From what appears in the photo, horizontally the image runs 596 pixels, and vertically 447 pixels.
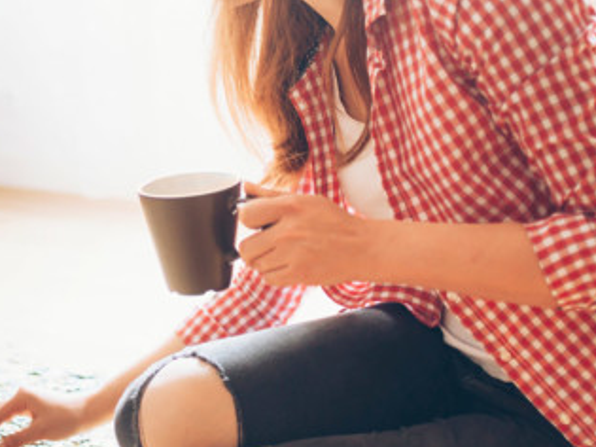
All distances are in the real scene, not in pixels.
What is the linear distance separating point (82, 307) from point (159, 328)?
206 millimetres

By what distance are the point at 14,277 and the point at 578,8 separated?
71.9 inches

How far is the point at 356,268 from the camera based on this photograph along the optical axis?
4.00 ft

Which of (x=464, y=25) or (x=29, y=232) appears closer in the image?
(x=464, y=25)

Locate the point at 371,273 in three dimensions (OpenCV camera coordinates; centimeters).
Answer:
(7, 5, 122)

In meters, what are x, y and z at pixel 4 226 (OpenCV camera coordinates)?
(-0.77, 0.01, 3.34)

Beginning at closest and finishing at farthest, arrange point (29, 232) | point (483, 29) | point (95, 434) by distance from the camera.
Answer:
point (483, 29) → point (95, 434) → point (29, 232)

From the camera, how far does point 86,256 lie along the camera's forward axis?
300cm

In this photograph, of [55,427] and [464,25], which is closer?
[464,25]

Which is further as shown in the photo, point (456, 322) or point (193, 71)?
point (193, 71)

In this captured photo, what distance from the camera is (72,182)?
3.86 m

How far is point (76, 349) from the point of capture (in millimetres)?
2237

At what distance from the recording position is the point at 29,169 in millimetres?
3963

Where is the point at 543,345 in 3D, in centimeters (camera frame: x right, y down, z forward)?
(24, 12, 128)

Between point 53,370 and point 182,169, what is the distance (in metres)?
1.59

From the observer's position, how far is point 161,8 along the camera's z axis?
3.65 m

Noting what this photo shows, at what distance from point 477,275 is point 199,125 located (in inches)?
99.3

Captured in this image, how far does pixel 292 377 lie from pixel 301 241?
0.24 meters

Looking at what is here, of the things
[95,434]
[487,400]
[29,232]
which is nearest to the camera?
[487,400]

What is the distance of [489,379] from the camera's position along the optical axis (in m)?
1.41

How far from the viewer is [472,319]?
1.33 meters

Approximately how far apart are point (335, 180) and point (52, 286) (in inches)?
52.3

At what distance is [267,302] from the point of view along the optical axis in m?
1.60
